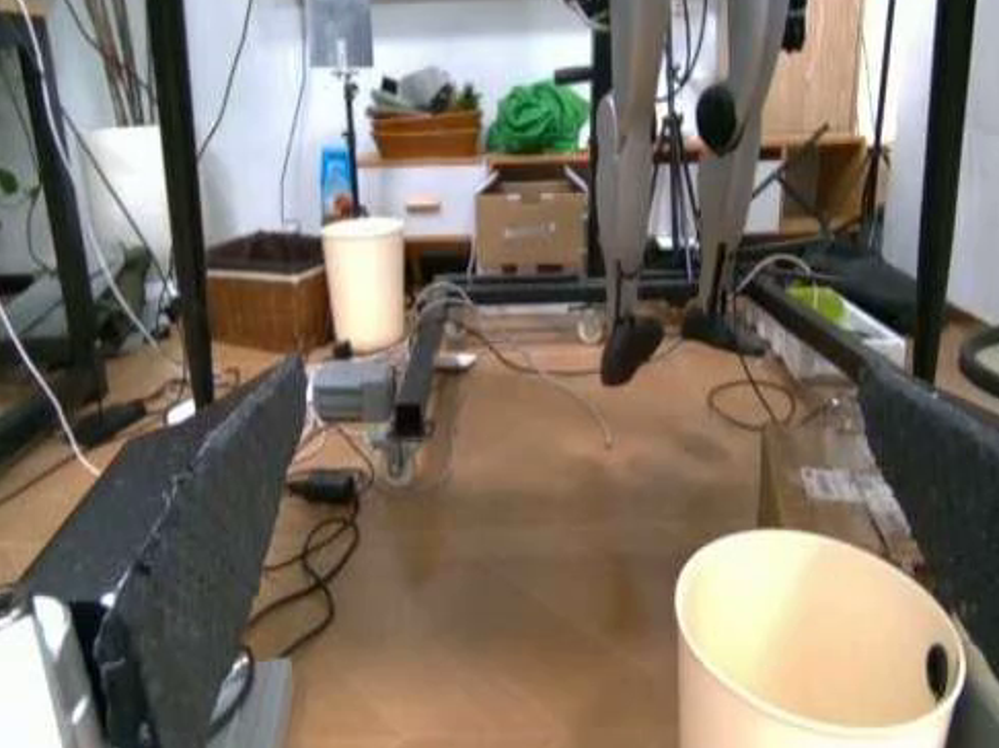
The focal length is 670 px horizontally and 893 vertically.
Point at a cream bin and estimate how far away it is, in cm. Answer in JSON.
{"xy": [815, 697], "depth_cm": 66.1}
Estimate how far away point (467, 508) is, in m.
1.274
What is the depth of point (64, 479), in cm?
140.1
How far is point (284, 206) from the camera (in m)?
2.696
